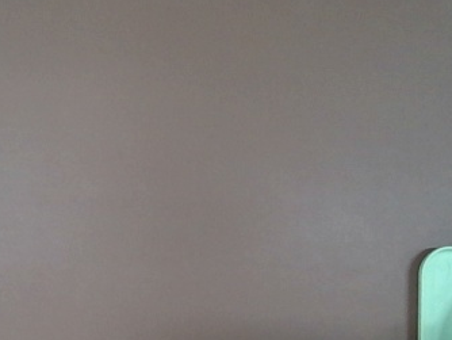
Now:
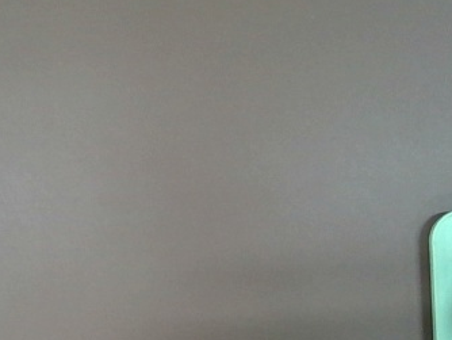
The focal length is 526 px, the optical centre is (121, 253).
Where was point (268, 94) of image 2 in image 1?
[273, 115]
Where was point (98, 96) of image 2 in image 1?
[106, 99]
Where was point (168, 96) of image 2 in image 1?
[175, 107]
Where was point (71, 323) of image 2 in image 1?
[55, 323]
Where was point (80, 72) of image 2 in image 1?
[90, 73]
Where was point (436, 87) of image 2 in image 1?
[434, 126]
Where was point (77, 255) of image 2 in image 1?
[69, 254]
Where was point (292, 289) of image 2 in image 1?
[282, 310]
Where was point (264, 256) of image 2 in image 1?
[257, 274]
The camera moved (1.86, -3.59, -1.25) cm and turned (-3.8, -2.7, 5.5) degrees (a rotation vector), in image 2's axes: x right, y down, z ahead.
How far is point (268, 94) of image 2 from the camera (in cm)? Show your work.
Match in image 1: (273, 115)
Lens distortion: small
Corrected for the turn = (273, 115) rotated by (3.8, 2.7, -5.5) degrees = (288, 59)
Disparity in y = 59 − 94 = -35 px
Pixels from centre = 59 − 253 = -194 px
Depth = (focal length × move down − pixels from centre × move ahead) ÷ disparity = (526 × (-3.59) − (-194) × (-1.25)) ÷ (-35) = (-1888.34 − 242.5) ÷ (-35) = -2130.84 ÷ (-35) = 60.9 cm
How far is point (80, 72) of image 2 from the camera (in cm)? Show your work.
Match in image 1: (90, 73)
Lens distortion: small
Corrected for the turn = (90, 73) rotated by (3.8, 2.7, -5.5) degrees = (95, 36)
Disparity in y = 36 − 72 = -36 px
Pixels from centre = 36 − 253 = -217 px
Depth = (focal length × move down − pixels from centre × move ahead) ÷ disparity = (526 × (-3.59) − (-217) × (-1.25)) ÷ (-36) = (-1888.34 − 271.25) ÷ (-36) = -2159.59 ÷ (-36) = 60.0 cm
